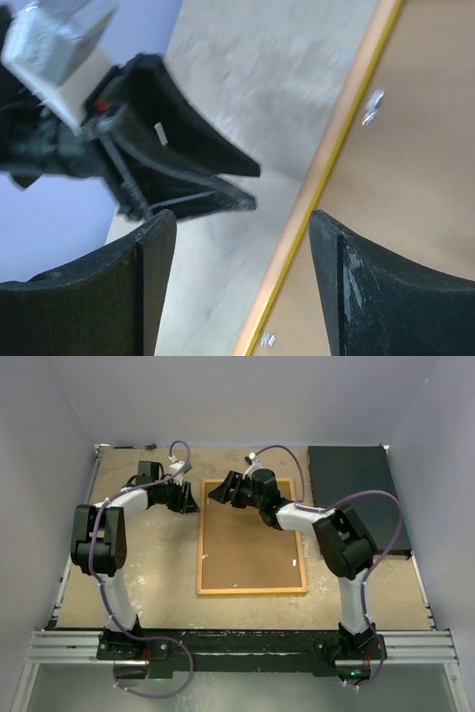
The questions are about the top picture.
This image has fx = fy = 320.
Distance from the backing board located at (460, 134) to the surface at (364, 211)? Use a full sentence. Measured point to point, the surface at (364, 211) and the backing board located at (460, 134) are 7.9 centimetres apart.
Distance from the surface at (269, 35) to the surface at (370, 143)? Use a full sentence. Measured point to point, the surface at (370, 143) and the surface at (269, 35) are 18.8 centimetres apart.
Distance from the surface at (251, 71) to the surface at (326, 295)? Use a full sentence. Measured point to point, the surface at (326, 295) and the surface at (251, 71) are 30.1 centimetres apart.
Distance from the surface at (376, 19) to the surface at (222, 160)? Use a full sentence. Measured point to point, the surface at (222, 160) and the surface at (376, 19) are 15.6 centimetres apart.
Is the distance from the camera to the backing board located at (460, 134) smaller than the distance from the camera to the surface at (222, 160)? yes
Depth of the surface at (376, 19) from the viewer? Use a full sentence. From the lens, the surface at (376, 19) is about 23.6 centimetres away.
